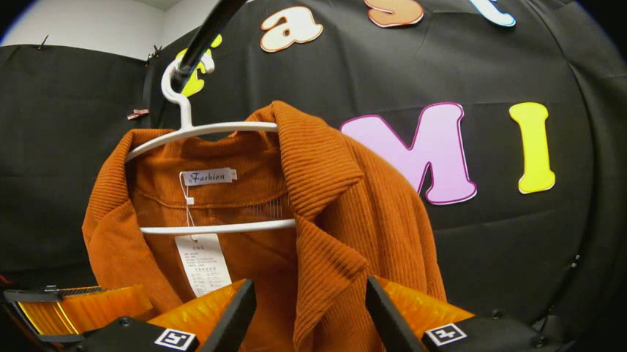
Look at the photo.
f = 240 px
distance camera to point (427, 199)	54 centimetres
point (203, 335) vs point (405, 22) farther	Point (405, 22)
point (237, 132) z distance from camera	18 centimetres
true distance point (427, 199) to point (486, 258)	28 centimetres
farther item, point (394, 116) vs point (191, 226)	Point (394, 116)
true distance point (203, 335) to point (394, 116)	61 centimetres
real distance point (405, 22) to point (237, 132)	71 centimetres
